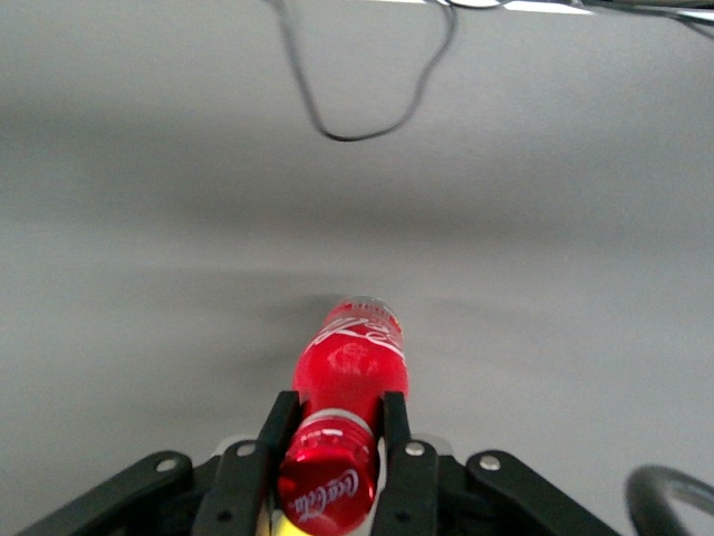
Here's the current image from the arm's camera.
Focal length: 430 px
how far past the surface at (x=440, y=489) is the surface at (x=29, y=338), depth-wise
Tell me briefly.
Answer:
29.9 cm behind.
Give the depth of the bottle relative to the camera. Tell me briefly. Don't guess: give 'unknown' if it isn't shown.
Answer:
16.4 cm, roughly.
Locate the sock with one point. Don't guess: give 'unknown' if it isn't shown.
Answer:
unknown
Is the surface at (x=642, y=459) more remote from the camera than the surface at (x=391, y=458)? Answer yes or no.
Answer:
Yes.
